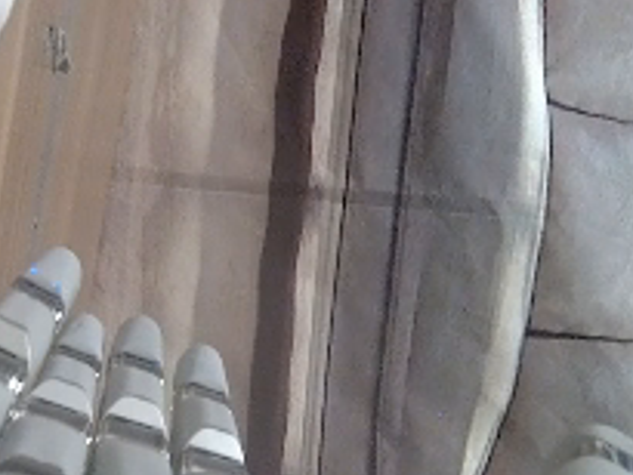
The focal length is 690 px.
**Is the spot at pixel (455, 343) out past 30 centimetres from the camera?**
Yes

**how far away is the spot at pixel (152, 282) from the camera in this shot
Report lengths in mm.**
611 millimetres, roughly.

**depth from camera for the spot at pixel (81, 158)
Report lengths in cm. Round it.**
Roughly 46 centimetres.

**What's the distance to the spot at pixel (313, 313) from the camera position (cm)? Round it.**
That's 63 centimetres.

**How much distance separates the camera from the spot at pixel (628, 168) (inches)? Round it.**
Roughly 28 inches from the viewpoint.

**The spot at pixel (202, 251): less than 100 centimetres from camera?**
Yes

